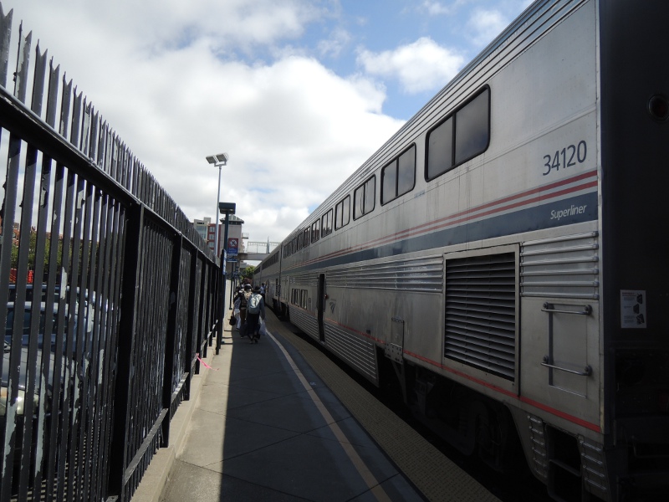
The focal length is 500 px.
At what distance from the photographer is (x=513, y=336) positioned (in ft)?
12.3

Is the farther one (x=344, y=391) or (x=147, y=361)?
(x=344, y=391)

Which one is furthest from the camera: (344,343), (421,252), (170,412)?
(344,343)

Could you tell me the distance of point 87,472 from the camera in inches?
98.3

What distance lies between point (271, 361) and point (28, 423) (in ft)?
28.3

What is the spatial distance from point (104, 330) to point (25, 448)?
36.4 inches

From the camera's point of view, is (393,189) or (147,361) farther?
(393,189)

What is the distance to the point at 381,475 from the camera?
4473mm

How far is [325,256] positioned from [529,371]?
8.31 m

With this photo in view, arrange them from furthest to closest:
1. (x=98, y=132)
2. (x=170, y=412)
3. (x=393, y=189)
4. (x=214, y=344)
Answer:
(x=214, y=344) → (x=393, y=189) → (x=170, y=412) → (x=98, y=132)

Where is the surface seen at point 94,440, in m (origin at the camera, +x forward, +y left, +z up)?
(2.58, 1.25, -0.98)

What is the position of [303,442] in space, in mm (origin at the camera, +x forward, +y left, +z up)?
(5254, 331, -2016)

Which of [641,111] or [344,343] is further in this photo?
[344,343]

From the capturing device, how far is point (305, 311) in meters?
14.3

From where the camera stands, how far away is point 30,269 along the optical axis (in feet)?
6.01

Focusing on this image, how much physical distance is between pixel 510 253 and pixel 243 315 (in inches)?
491

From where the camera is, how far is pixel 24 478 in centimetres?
178

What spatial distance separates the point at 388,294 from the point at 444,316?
185cm

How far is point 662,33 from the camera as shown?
344 cm

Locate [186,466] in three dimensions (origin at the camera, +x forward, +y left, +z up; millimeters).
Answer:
(4512, 1337, -1951)

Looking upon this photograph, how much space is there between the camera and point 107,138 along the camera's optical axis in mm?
2424

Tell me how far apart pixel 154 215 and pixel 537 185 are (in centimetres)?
278

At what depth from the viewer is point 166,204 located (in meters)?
4.13
